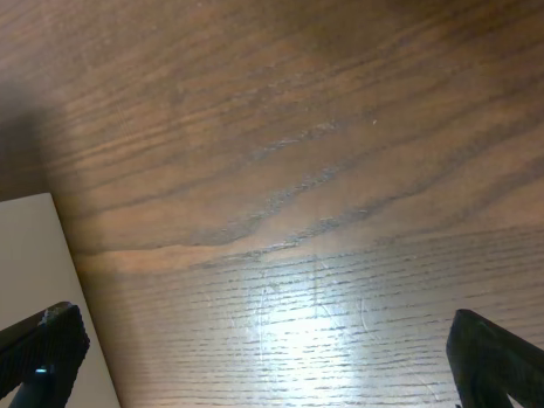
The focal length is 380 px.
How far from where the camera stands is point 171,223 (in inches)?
9.02

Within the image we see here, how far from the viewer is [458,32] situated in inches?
6.48

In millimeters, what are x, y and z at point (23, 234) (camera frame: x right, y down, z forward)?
(-153, 19, 229)

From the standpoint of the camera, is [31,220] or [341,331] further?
[31,220]

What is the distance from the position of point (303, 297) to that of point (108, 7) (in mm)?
199

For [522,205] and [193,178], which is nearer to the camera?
[522,205]

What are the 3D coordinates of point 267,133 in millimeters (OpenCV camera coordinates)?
(-3, -37, 200)

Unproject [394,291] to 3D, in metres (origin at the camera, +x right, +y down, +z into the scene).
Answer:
(0.063, 0.045, 0.196)

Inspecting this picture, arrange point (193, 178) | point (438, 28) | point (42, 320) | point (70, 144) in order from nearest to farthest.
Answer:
point (42, 320) < point (438, 28) < point (193, 178) < point (70, 144)

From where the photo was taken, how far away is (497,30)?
0.16 m

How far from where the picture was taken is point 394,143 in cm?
18.2

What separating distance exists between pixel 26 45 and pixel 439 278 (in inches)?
11.05

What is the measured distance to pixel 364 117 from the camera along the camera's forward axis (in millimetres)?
183

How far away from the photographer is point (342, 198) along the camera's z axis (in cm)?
19.5

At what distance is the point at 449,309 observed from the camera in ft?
0.62

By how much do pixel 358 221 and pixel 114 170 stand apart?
0.496ft

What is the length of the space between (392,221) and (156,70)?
152 mm

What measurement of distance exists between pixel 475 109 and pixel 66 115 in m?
0.23

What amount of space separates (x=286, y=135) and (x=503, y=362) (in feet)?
0.47

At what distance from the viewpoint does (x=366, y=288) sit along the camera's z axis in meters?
0.20

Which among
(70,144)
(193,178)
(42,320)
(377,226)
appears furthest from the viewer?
(70,144)

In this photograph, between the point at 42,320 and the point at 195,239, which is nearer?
the point at 42,320

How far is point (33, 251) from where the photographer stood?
23.2cm
